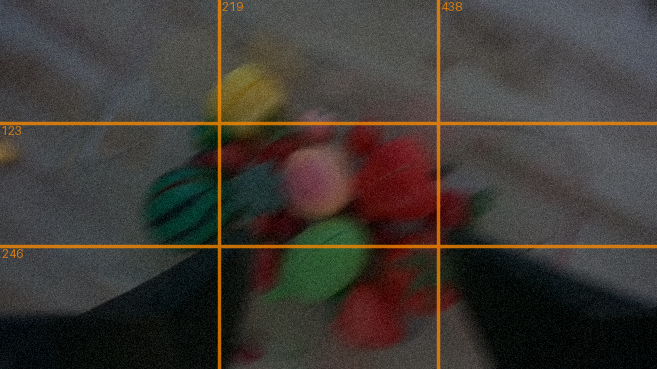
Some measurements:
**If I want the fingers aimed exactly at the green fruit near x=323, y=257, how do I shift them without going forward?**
It needs 1.3 centimeters to the left and 7.0 centimeters down.

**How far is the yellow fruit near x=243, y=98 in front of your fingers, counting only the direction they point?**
Estimated 15.5 centimeters.

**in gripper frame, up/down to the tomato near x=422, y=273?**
Jog 7.2 centimeters down.

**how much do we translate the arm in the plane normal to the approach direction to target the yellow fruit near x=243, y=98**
You'd go 7.2 centimeters to the left and 2.8 centimeters up.

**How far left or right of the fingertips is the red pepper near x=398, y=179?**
About 3.6 centimeters to the right.

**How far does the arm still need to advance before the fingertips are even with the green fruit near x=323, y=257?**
About 9.8 centimeters, forward only.

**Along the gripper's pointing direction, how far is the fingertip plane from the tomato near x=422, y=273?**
Around 8.3 centimeters forward.

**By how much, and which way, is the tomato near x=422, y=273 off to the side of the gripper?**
About 5.0 centimeters to the right.

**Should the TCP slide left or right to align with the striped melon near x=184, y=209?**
My answer: left.

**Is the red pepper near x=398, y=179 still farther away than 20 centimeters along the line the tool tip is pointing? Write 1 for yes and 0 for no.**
0

